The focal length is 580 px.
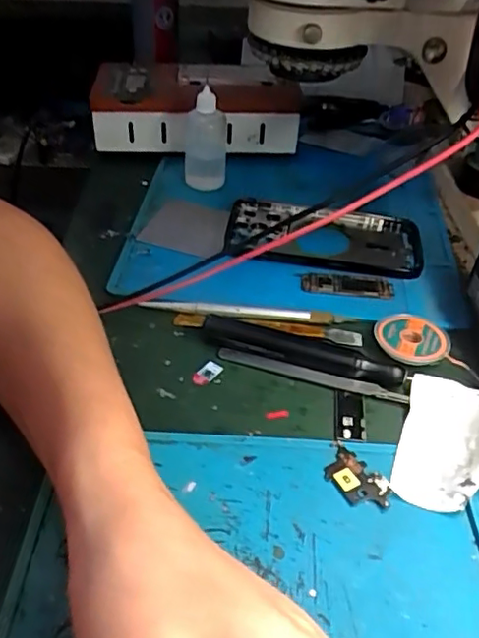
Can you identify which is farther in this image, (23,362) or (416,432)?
(416,432)

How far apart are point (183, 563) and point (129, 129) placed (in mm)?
435

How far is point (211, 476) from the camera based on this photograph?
0.291m

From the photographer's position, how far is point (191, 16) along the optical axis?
0.845 m

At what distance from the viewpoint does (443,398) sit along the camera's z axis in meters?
0.334

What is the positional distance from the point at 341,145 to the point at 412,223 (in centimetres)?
14.6

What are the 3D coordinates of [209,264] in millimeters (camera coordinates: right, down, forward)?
(-19, -33, 357)

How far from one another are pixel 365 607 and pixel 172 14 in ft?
1.995

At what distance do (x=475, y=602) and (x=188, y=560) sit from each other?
14.2 cm

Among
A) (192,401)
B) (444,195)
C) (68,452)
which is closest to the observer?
(68,452)

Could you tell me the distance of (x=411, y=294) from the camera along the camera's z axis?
41.6 cm

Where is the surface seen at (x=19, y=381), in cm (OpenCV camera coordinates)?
(-10.4, 3.0, 27.3)

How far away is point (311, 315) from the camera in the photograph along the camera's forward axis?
0.384 m

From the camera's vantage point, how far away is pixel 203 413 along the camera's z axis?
327mm

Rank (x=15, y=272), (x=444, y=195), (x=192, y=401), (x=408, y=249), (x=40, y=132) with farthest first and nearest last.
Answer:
(x=40, y=132) → (x=444, y=195) → (x=408, y=249) → (x=192, y=401) → (x=15, y=272)

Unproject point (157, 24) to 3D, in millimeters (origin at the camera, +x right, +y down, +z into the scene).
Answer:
(-91, -329, 652)

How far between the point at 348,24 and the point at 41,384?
0.306 meters

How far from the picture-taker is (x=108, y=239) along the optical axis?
1.486 ft

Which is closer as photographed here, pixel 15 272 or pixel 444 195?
pixel 15 272

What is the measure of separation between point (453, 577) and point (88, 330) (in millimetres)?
202

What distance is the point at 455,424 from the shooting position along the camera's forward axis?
1.046ft

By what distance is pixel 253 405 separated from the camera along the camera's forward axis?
0.332m

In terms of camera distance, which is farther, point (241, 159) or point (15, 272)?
point (241, 159)
